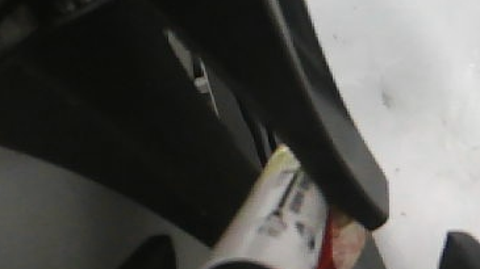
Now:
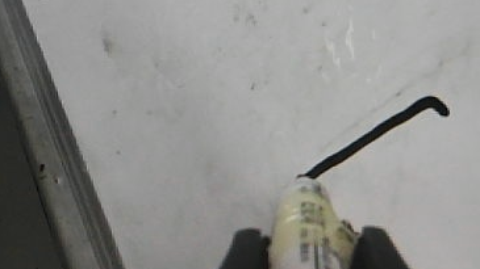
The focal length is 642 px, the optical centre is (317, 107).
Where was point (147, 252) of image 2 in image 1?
out of view
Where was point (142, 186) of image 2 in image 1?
[432, 255]
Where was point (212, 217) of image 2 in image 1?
out of view
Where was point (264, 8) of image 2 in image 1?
out of view
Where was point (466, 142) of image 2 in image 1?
out of view
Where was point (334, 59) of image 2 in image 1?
out of view
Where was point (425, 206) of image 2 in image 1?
out of view
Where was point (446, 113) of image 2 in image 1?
out of view
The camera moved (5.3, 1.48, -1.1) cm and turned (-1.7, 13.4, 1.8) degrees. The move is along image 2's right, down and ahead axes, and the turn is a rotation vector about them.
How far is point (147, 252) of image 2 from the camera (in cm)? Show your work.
Same point in image 1: out of view, so can't triangulate
Estimated depth: about 23.1 cm
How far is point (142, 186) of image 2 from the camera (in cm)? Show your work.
Same point in image 1: (432, 255)
Lens distortion: small
Corrected for the turn = (432, 255) rotated by (1.7, -13.4, -1.8) degrees = (285, 232)
Parallax in x = 285 - 142 = 143 px
Pixels from centre = 285 - 317 = -32 px
Depth = (focal length * move right - pixels from centre * move ahead) / parallax = (642 * 5.3 - (-32) * (-1.1)) / 143 = (3402.6 - 35.2) / 143 = 3367.4 / 143 = 23.5 cm
